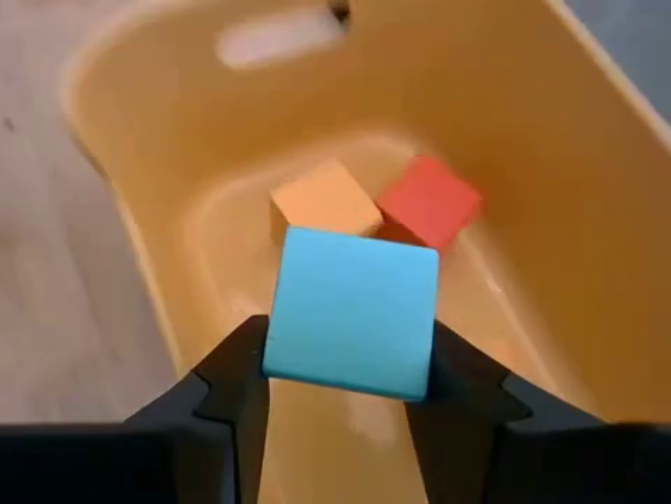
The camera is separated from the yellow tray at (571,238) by 16.0cm.
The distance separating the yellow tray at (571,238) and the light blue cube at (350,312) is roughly 10.9cm.
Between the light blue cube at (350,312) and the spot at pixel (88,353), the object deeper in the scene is the spot at pixel (88,353).
